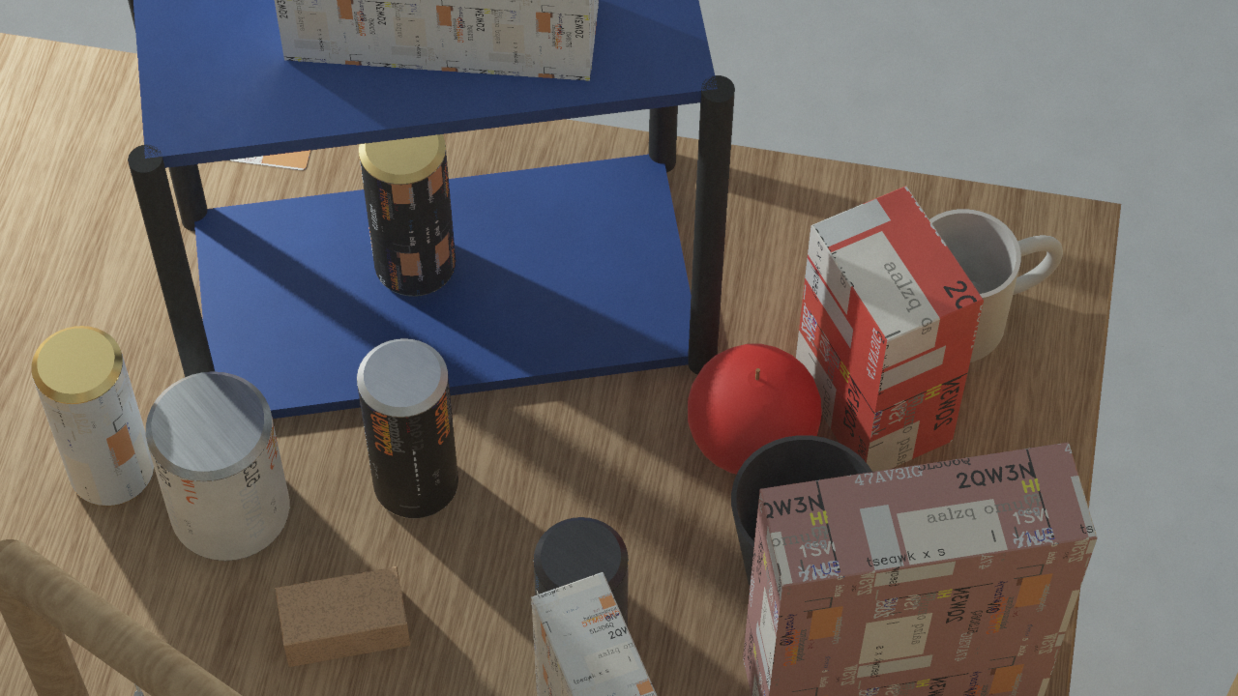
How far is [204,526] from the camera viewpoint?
5.208 ft

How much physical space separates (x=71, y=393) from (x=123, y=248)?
0.233m

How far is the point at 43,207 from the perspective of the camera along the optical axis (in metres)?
1.767

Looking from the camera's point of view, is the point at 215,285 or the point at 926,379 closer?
the point at 926,379

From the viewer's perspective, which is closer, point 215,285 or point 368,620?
point 368,620

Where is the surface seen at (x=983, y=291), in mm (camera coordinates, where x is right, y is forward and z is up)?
(237, 1730, 37)

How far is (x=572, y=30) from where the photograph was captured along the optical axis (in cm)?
142.3

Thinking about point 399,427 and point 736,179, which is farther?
point 736,179

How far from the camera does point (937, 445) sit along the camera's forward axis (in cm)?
166.9

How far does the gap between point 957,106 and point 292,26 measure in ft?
5.079

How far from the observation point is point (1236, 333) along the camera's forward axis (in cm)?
273.5

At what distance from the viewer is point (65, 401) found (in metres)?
1.537

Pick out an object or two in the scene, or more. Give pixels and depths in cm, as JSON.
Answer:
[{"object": "can", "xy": [409, 213], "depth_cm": 163.3}]

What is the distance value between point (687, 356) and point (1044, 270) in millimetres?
236

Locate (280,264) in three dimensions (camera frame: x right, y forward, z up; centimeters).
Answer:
(-22.0, 173.1, 5.5)

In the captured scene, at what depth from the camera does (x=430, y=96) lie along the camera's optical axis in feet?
4.773

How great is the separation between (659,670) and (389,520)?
195 mm

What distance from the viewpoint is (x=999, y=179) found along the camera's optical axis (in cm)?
283.6
